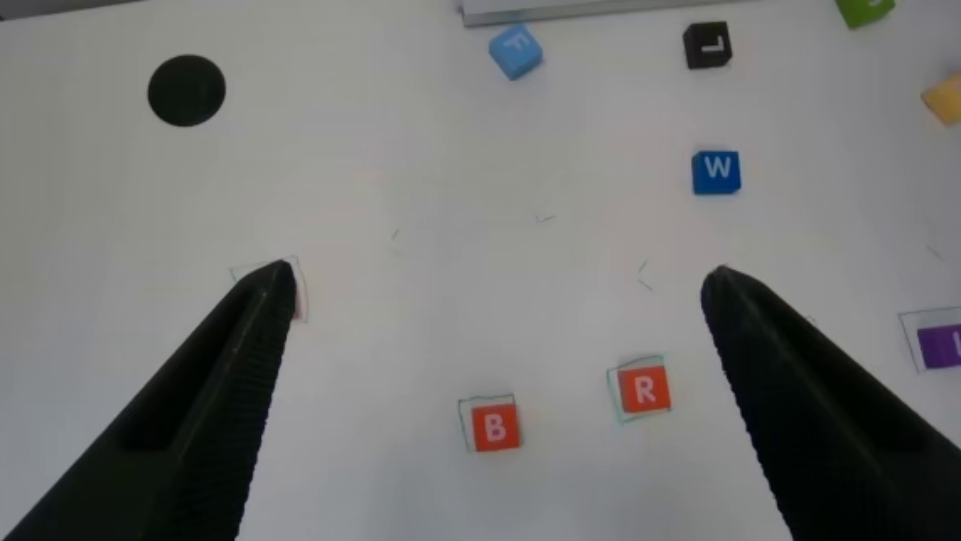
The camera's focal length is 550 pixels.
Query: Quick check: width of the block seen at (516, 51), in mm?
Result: 33
